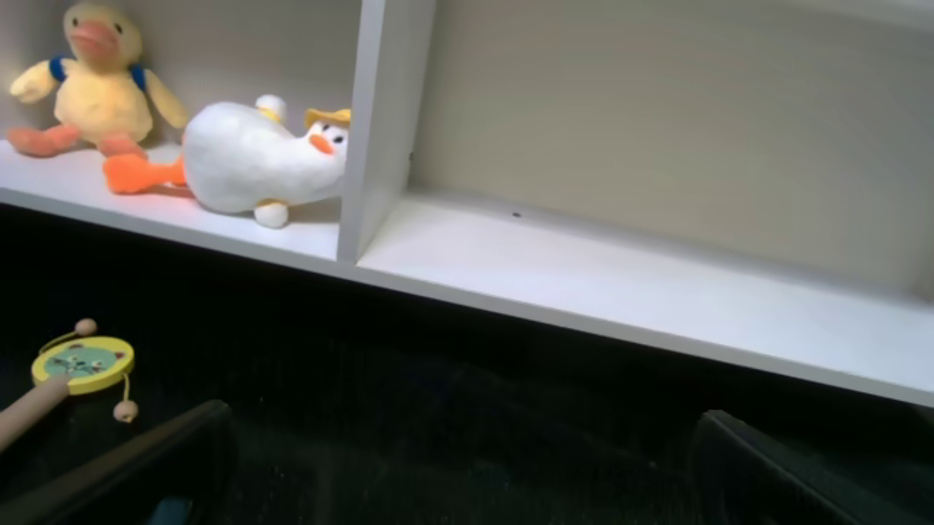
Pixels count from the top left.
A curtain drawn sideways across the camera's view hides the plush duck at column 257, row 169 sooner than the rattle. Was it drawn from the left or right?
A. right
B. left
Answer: A
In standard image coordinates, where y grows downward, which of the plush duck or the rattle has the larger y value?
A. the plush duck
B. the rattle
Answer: B
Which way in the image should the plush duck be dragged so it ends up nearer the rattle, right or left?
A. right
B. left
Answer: B
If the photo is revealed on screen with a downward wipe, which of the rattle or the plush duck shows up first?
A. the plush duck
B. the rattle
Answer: A
